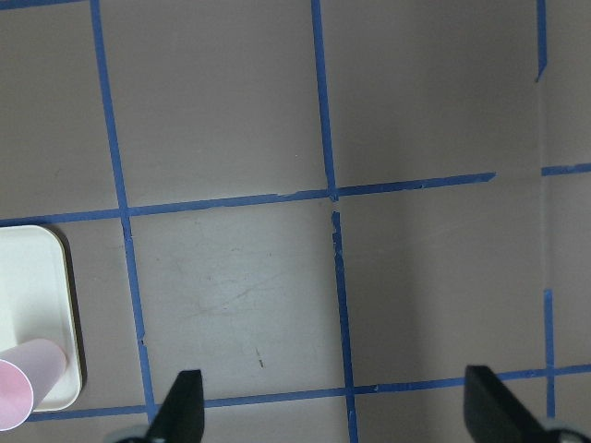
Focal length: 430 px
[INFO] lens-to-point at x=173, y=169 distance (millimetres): 486
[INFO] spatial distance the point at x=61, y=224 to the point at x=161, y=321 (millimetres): 160
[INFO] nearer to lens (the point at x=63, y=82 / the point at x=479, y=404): point at x=479, y=404
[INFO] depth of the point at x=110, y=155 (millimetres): 484
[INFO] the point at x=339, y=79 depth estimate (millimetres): 474
